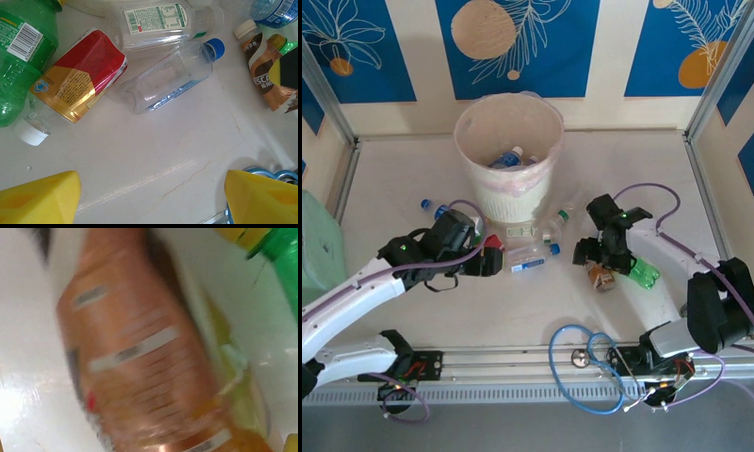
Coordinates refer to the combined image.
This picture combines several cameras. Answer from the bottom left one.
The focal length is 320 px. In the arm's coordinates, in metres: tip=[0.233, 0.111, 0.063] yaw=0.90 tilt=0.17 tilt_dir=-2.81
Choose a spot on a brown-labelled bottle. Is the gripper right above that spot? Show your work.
Brown-labelled bottle: at (148, 384)
Where the gripper would land: (143, 448)
Offset right in the picture: about 0.002 m
Offset up in the picture: about 0.023 m
Picture right, in the arm's axes = (cos(yaw), sin(yaw)) = (cos(0.90), sin(0.90)) = (0.622, 0.783)
Picture up, in the arm's axes = (-sin(yaw), cos(yaw)) = (-0.783, 0.622)
Move = offset right * picture right + offset up * picture up = 0.002 * (0.622, 0.783) + 0.023 * (-0.783, 0.622) = (-0.017, 0.016) m
Goal = tip + move = (0.233, 0.111) + (-0.017, 0.016) = (0.216, 0.127) m
Distance to move = sqrt((-0.017)^2 + 0.016^2) = 0.023 m
Lined up (within 0.02 m)? 0.023 >= 0.02, so no
